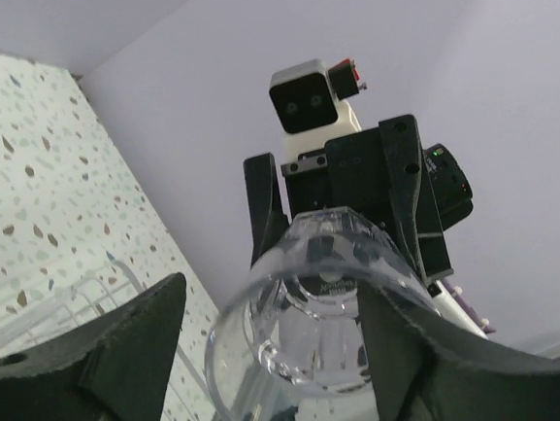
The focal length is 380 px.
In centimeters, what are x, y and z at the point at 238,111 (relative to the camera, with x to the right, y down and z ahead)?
(-8.9, -21.3, 81.9)

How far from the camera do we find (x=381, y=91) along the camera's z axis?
75.9cm

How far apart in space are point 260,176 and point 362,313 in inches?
5.63

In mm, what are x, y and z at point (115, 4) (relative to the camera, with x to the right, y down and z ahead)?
(-295, -368, 683)

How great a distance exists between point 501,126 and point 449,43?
0.631 ft

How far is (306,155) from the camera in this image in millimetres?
275

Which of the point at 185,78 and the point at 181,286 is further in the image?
the point at 185,78

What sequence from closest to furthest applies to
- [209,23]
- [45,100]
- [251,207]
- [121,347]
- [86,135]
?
[121,347] → [251,207] → [45,100] → [86,135] → [209,23]

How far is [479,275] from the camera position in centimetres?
79.0

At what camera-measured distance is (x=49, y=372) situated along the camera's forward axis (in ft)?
0.206

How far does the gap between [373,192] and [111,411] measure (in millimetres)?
195

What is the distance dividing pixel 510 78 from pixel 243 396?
0.802 meters

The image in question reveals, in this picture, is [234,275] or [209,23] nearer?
[209,23]

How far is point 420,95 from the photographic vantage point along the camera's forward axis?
0.747 m

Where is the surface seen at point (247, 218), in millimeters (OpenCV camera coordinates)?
(-74, 18, 858)

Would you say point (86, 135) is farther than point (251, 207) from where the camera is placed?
Yes

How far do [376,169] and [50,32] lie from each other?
67.9 cm

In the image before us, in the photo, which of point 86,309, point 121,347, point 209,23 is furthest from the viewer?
point 209,23

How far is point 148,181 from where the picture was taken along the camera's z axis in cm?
87.4

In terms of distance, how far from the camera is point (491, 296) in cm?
79.4

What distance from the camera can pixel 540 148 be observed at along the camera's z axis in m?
0.722

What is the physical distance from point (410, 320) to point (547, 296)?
88.3cm

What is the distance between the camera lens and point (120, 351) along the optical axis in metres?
0.088
